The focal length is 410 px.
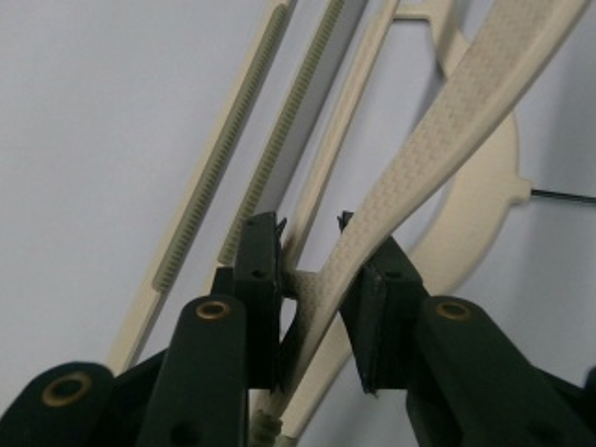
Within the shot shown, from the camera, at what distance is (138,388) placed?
64 millimetres

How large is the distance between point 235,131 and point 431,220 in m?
0.094

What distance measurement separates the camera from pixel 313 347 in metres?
0.089

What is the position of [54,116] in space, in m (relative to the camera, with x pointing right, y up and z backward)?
(-0.148, 0.065, -0.234)

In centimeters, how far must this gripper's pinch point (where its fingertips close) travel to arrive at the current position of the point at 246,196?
6.3

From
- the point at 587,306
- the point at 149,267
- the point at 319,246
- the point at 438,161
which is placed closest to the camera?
the point at 438,161

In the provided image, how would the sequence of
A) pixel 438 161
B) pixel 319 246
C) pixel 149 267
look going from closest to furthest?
pixel 438 161 < pixel 319 246 < pixel 149 267

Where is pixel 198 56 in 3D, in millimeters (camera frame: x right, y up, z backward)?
(-54, 89, -212)

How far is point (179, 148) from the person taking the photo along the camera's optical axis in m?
0.194

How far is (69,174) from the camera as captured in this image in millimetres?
212

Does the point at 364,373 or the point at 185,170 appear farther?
the point at 185,170

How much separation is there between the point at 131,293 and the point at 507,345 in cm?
15.2

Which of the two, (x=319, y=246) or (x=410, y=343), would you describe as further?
(x=319, y=246)

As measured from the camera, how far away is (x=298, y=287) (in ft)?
0.313

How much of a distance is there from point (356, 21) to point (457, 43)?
4.8 cm

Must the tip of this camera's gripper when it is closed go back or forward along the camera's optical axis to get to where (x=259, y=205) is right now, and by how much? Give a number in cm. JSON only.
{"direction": "forward", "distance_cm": 5.5}

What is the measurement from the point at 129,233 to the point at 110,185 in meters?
0.033

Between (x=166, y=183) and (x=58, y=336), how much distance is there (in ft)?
0.282

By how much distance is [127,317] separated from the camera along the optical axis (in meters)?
0.167

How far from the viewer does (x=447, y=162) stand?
0.067 m

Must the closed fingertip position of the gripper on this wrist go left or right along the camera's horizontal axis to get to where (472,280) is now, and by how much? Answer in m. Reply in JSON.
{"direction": "right", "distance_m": 0.055}

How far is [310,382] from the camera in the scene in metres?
0.137

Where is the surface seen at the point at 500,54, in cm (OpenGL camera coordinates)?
(3.0, 2.5, -6.3)

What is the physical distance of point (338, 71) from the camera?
0.181m

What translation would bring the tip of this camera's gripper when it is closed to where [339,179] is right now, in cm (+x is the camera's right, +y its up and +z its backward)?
(1.6, 2.5, -4.8)

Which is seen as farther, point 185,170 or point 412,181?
point 185,170

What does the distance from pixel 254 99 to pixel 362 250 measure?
131 millimetres
